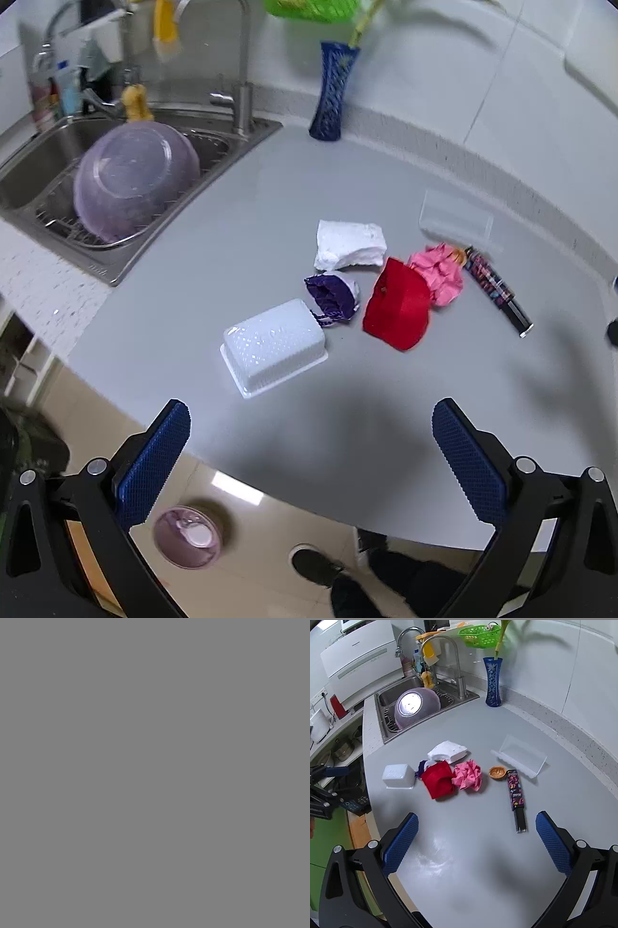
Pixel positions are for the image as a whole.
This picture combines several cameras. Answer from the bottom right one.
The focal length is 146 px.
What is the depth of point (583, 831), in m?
0.223
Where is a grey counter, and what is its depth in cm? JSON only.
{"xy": [476, 845], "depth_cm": 23.5}
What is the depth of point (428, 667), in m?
0.564
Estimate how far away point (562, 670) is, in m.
0.250
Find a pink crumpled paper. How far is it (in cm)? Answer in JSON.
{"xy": [467, 775], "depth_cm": 28.0}
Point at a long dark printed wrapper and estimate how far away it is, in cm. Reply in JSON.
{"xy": [515, 794], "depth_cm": 26.3}
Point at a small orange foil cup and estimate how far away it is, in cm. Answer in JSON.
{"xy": [497, 772], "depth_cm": 30.7}
